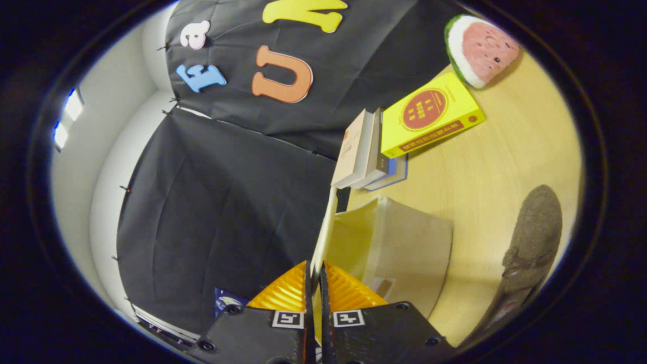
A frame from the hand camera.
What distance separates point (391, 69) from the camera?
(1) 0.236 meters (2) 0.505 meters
(2)

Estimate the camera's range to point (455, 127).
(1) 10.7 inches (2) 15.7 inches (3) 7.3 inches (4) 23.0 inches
(1)

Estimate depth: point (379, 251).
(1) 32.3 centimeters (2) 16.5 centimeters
(2)

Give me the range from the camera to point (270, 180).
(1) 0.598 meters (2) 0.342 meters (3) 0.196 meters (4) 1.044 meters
(4)

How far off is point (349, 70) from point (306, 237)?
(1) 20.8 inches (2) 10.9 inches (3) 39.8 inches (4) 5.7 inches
(3)

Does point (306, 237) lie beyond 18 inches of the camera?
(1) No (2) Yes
(2)

